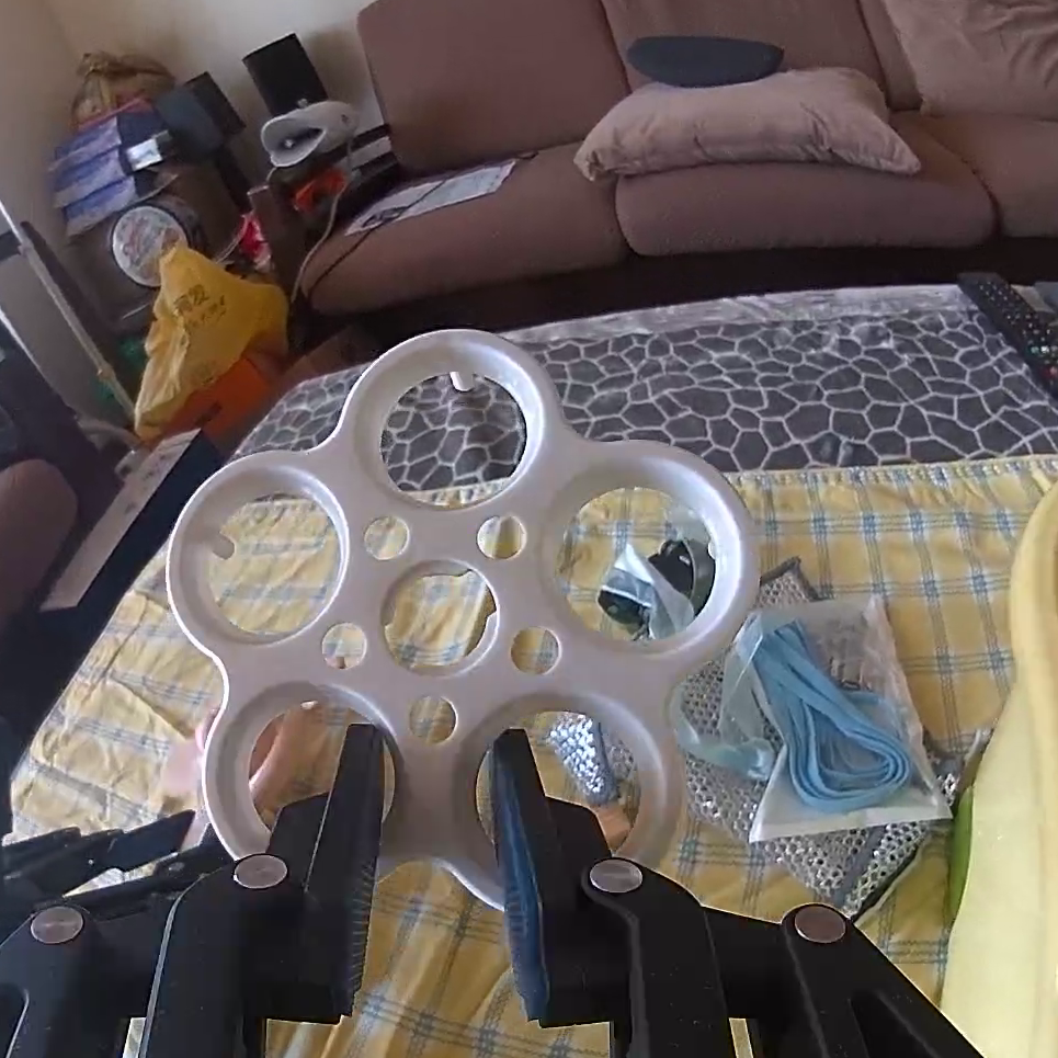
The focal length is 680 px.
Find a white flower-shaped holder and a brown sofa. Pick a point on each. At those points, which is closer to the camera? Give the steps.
White flower-shaped holder: pixel (443, 531), depth ≈ 12.8 cm
Brown sofa: pixel (806, 214), depth ≈ 77.3 cm
Depths: 12.8 < 77.3
Closer to the camera: white flower-shaped holder
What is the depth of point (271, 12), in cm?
138.1
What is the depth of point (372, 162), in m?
1.479
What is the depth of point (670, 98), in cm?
83.0
